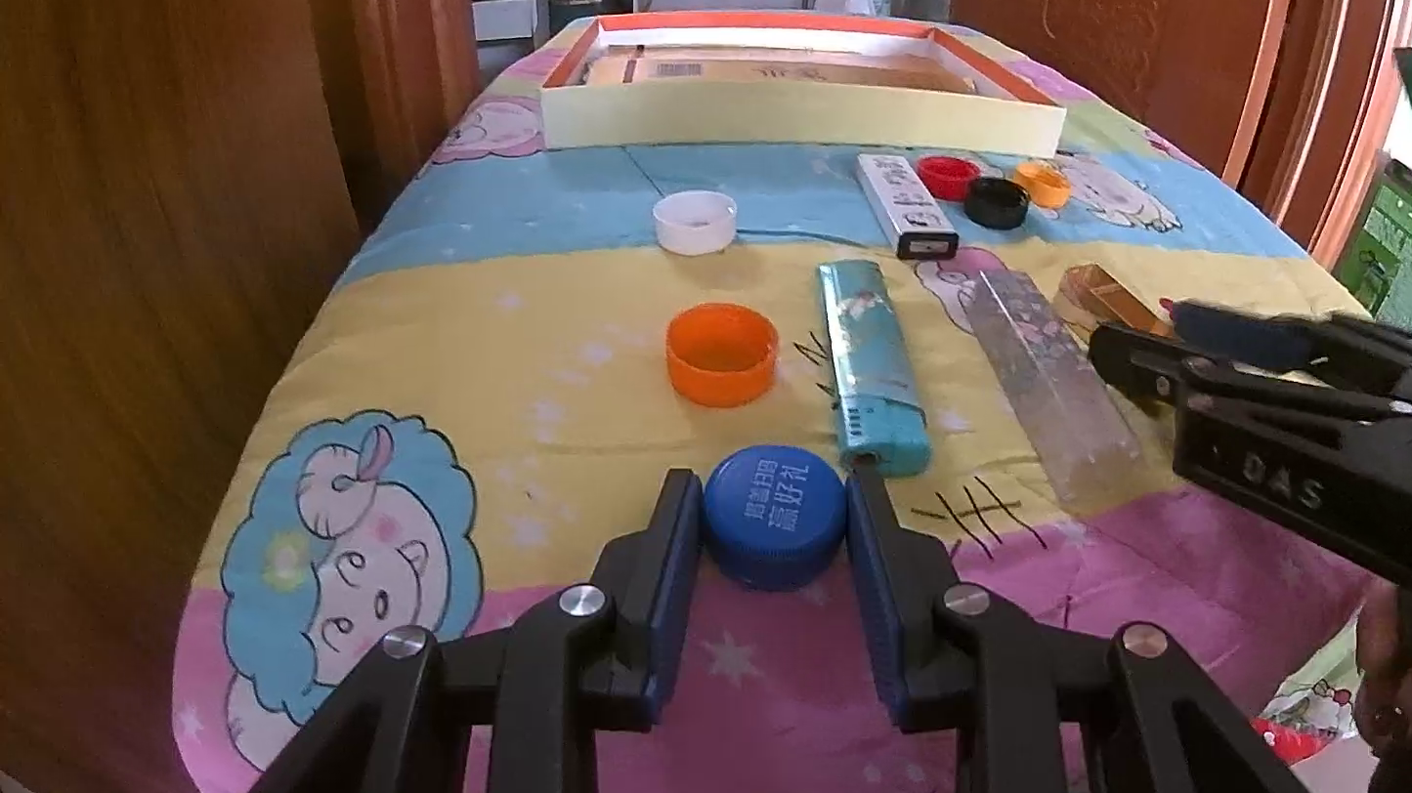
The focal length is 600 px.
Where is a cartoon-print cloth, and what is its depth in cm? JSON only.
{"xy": [475, 413], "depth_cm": 14.5}
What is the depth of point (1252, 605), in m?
0.106
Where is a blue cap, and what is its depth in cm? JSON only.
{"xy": [773, 510], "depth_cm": 10.9}
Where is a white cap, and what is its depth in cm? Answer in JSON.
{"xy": [697, 224], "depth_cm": 21.6}
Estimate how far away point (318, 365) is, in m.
0.151
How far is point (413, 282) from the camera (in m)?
0.189
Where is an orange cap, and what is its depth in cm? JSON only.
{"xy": [719, 347], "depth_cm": 16.5}
